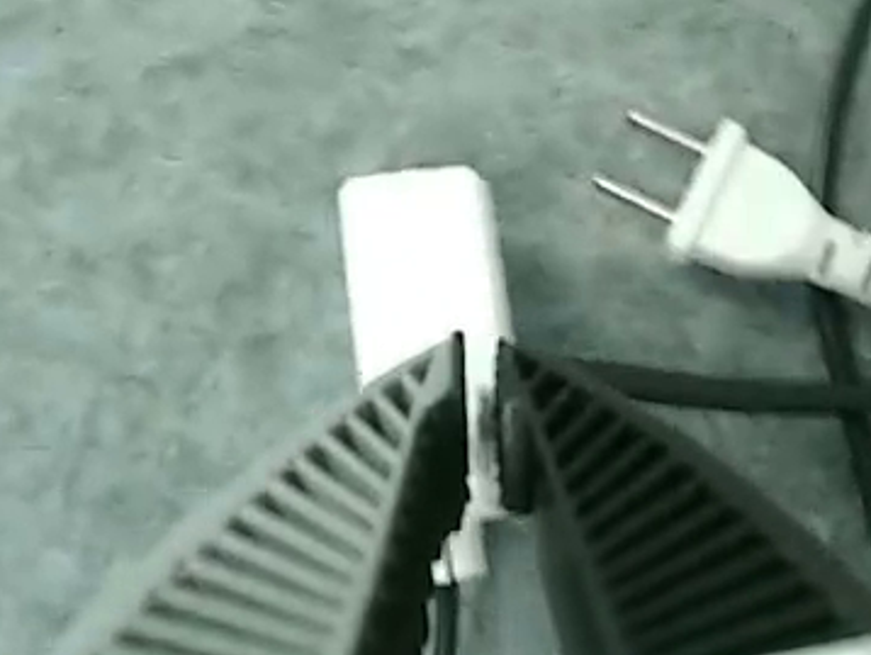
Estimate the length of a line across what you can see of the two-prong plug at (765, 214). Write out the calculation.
Physical size ≈ 2.0 cm
Edge pixels: (722, 271), (795, 176)
Size in the image = sqrt((795 - 722)^2 + (271 - 176)^2) = 120 px
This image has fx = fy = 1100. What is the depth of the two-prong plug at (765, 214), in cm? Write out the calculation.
Depth = focal length * physical size / size in the image = 1100 * 2.0 / 120 = 18.3 cm
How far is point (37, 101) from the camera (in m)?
0.194
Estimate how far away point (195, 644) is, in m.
0.080
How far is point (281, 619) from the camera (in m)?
0.083
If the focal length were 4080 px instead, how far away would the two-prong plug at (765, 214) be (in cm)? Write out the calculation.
Depth = focal length * physical size / size in the image = 4080 * 2.0 / 120 = 68.0 cm
